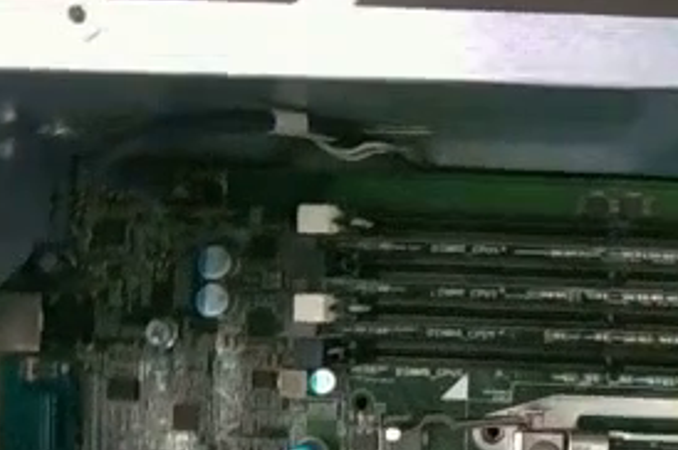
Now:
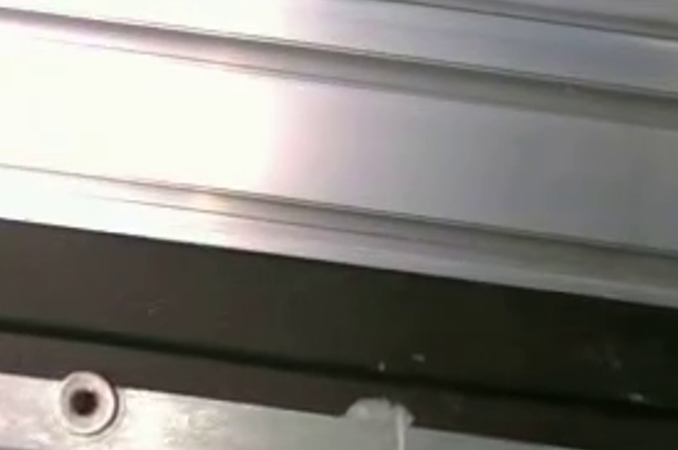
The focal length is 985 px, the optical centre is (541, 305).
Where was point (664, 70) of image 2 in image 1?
out of view
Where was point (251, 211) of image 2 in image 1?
hidden
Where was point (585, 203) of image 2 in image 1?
hidden
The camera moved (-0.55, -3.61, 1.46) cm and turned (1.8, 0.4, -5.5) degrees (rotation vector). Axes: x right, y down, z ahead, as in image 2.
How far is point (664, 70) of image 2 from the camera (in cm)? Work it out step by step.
Match in image 1: out of view, so can't triangulate
Depth ≈ 25.0 cm
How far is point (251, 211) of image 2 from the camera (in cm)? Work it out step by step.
Match in image 1: hidden, so can't triangulate
Depth ≈ 25.0 cm
